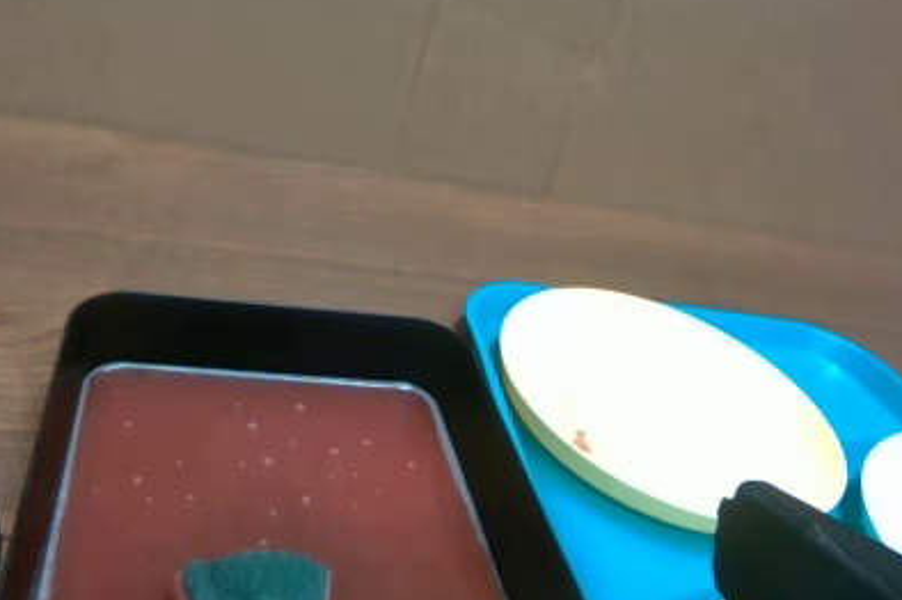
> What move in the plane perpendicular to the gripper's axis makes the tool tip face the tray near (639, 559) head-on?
122 mm right / 191 mm down
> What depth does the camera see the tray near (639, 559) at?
approx. 323 mm
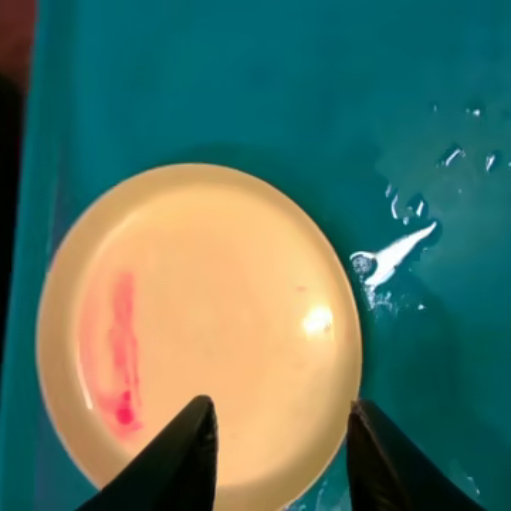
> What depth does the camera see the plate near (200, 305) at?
approx. 252 mm
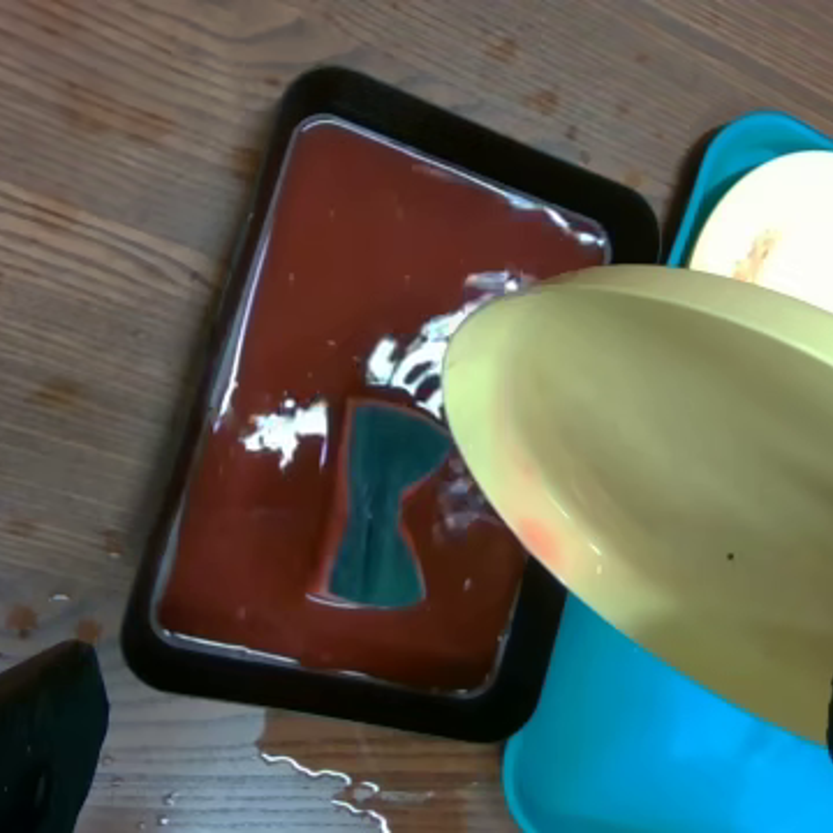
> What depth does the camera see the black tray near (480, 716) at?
approx. 373 mm
